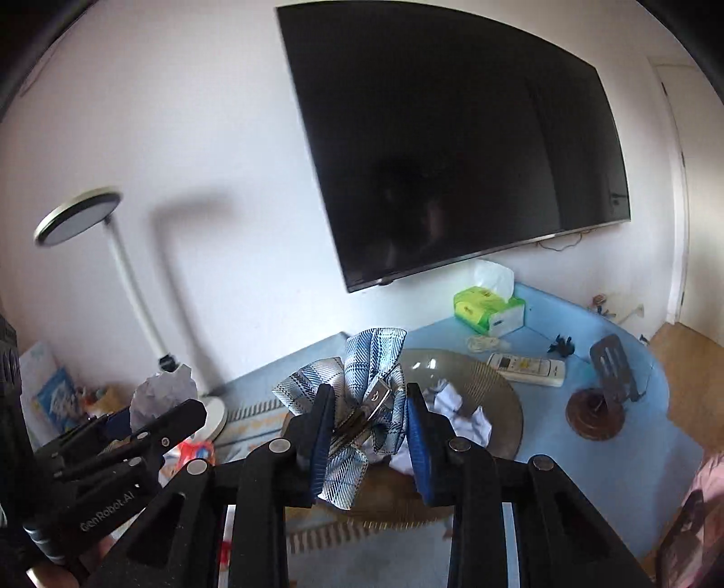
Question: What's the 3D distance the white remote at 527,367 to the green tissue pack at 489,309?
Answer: roughly 145 millimeters

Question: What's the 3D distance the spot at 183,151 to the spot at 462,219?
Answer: roughly 522 millimeters

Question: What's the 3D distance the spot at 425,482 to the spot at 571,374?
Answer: roughly 422 millimeters

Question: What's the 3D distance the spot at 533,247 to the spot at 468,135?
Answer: roughly 358 millimeters

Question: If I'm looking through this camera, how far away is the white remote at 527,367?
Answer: roughly 388 millimeters

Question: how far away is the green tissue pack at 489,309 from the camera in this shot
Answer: roughly 493 millimeters

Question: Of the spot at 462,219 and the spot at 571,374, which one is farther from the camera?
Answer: the spot at 462,219

